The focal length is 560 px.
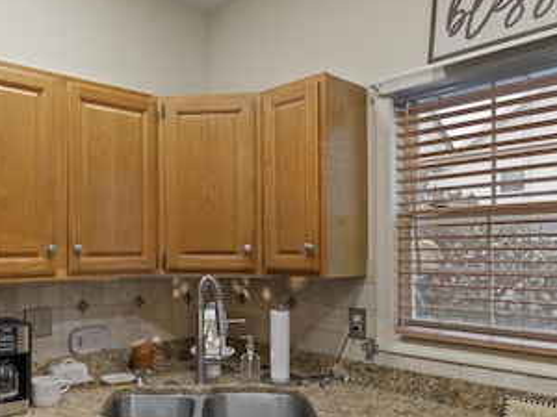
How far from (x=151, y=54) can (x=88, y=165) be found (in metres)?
0.82

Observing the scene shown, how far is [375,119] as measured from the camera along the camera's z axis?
7.59ft

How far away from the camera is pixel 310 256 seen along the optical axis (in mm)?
2123

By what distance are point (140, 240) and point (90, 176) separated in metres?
0.34

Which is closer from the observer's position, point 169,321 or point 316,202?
point 316,202

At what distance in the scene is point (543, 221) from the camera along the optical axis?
192cm

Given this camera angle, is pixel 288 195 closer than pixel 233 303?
Yes

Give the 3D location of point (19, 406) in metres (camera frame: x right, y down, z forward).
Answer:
(-0.87, 0.67, 1.70)

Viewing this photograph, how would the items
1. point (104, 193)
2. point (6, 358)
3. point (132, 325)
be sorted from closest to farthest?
point (6, 358), point (104, 193), point (132, 325)

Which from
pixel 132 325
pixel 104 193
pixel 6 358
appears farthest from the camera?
pixel 132 325

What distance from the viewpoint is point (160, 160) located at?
2.29 m

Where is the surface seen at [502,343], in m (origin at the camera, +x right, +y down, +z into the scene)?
(0.70, 0.45, 1.94)

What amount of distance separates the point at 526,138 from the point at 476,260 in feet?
1.39

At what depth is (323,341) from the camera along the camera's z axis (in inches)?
94.5

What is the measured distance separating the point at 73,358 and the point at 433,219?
152cm

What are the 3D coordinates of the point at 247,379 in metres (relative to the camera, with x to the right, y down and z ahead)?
(-0.13, 0.72, 2.29)

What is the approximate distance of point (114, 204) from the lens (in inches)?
82.7

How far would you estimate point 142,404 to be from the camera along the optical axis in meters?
2.06

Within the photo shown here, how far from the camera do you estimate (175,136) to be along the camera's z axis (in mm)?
2305

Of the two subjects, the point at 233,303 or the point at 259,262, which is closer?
the point at 259,262

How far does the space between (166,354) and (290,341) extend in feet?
1.95

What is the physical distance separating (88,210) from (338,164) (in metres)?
0.96

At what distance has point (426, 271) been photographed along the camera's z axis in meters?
2.16
